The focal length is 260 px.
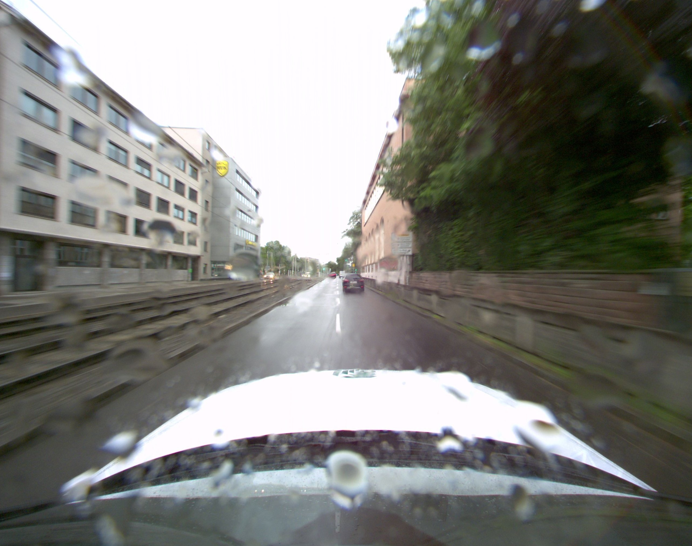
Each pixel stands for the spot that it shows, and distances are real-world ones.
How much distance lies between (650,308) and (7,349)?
36.8 ft

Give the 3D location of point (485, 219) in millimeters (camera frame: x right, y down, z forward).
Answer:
(5265, -1980, 9737)

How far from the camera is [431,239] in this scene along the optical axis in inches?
585

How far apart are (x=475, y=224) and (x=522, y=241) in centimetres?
257

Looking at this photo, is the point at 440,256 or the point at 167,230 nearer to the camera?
the point at 440,256

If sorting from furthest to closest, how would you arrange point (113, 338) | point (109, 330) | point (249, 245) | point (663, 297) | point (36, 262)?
point (249, 245) → point (36, 262) → point (109, 330) → point (113, 338) → point (663, 297)

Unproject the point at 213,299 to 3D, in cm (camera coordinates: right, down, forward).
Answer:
(-715, 142, 1440)

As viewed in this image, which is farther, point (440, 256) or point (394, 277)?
point (394, 277)

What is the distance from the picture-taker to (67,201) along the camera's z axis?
19317mm

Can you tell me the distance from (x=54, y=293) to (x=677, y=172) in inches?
1200

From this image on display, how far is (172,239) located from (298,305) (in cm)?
2736

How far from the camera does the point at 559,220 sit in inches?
264

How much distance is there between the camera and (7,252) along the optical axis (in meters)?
15.9

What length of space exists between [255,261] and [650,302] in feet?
180

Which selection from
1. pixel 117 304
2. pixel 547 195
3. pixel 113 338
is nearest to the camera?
pixel 113 338

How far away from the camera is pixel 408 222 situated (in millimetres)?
20981

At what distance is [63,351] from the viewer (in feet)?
16.7

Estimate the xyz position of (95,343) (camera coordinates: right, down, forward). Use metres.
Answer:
(-5.25, 1.47, 5.62)

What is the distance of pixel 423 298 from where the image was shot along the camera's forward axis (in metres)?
9.94

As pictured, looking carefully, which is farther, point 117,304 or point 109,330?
point 117,304

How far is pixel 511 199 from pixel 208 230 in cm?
4126

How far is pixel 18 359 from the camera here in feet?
15.1

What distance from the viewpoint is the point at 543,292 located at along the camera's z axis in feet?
21.8
